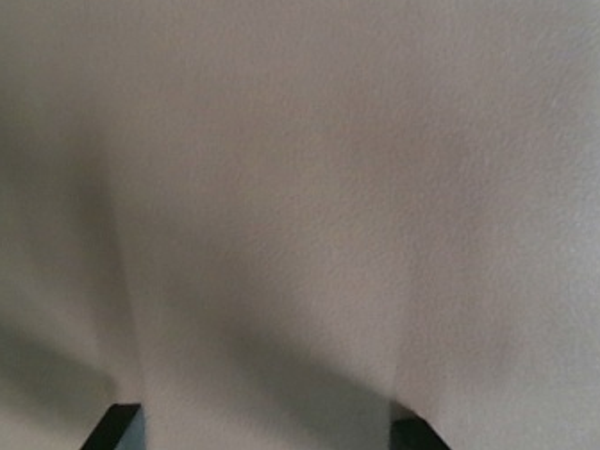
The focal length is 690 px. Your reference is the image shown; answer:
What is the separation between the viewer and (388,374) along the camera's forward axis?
144mm

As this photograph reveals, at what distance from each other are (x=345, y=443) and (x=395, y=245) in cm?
4.6

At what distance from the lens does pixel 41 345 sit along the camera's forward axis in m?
0.158

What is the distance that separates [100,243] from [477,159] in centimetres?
7.9

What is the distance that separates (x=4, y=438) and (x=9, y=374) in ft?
0.058

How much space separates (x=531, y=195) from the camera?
0.127 metres

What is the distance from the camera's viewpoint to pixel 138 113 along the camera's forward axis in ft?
0.449

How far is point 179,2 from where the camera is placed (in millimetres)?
128

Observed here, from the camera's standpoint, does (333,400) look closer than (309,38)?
No

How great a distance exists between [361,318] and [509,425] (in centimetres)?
3.7

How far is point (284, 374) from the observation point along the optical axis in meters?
0.149

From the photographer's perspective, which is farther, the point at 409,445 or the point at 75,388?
the point at 75,388

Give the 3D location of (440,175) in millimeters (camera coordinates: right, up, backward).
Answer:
(26, 9, -129)

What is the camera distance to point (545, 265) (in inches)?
5.15

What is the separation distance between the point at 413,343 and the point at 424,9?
6.5 cm

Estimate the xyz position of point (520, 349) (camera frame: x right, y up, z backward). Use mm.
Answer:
(43, -24, -137)

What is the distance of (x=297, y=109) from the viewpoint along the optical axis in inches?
5.14

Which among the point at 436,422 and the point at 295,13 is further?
the point at 436,422

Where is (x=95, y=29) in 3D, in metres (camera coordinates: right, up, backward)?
(-0.040, 0.038, -0.133)

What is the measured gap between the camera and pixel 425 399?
0.473 feet

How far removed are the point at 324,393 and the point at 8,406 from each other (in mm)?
75
